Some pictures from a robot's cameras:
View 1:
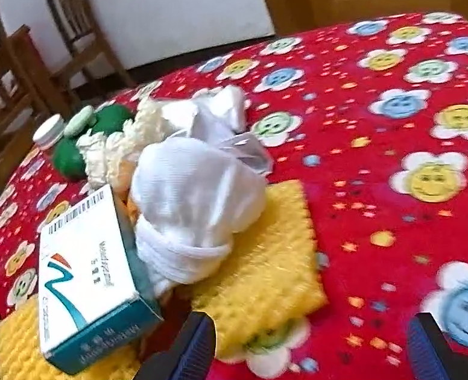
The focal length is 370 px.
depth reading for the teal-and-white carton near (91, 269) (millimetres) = 142
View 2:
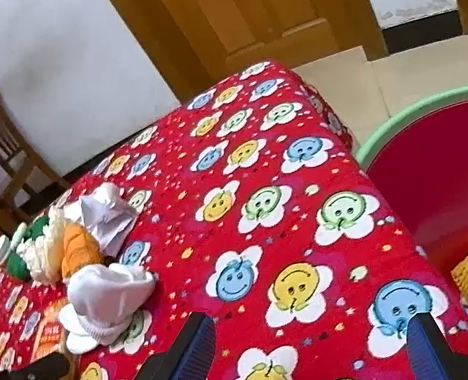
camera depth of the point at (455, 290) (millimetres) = 349
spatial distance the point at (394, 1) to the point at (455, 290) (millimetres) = 1339
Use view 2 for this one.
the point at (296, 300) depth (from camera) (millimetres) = 177
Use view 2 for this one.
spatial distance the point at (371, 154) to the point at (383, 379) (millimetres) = 198
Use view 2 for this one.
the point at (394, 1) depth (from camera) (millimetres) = 1272
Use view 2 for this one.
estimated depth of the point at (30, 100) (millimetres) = 1873
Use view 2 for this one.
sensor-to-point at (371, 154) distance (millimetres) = 283
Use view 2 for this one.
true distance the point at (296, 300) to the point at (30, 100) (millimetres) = 2170
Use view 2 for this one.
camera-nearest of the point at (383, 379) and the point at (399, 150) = point at (383, 379)
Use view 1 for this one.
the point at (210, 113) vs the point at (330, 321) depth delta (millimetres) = 97
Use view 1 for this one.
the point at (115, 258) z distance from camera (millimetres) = 141
